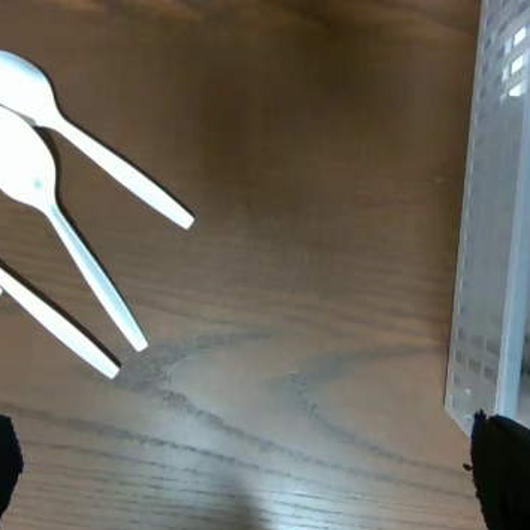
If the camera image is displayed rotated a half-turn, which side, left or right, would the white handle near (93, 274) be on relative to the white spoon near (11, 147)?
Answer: left
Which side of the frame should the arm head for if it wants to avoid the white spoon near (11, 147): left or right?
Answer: right
